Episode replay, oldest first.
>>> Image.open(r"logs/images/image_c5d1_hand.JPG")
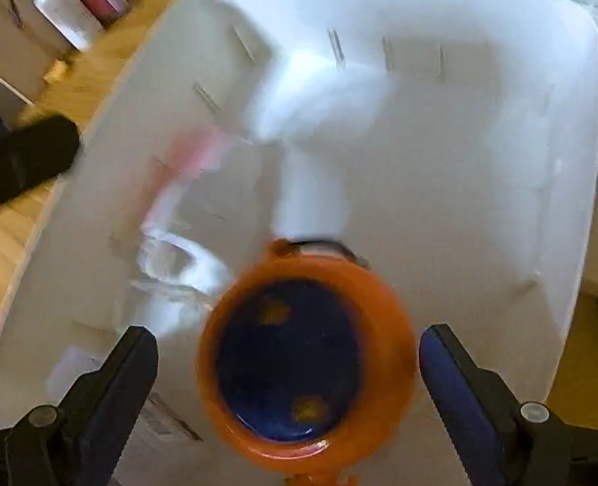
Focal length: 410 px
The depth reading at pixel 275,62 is 28.4 centimetres.
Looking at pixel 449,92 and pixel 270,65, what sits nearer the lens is pixel 449,92.
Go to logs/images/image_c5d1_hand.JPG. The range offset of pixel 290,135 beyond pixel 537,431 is 19.4 centimetres.
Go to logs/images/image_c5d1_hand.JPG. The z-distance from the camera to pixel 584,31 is 13.5 centimetres.
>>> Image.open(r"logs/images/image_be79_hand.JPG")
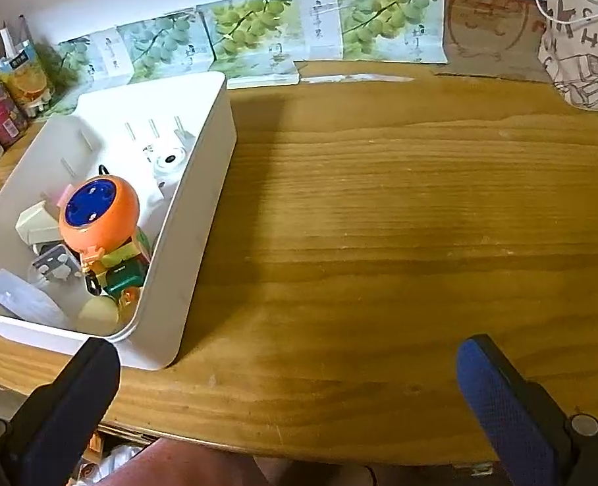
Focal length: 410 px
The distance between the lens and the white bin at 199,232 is 35.9 centimetres.
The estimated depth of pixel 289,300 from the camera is 34.1 centimetres.
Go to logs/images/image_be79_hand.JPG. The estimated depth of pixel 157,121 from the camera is 47.4 centimetres.
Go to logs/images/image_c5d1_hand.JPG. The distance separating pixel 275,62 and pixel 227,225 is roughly 13.6 centimetres.
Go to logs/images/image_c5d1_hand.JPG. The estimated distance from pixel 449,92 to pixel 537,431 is 22.1 centimetres.
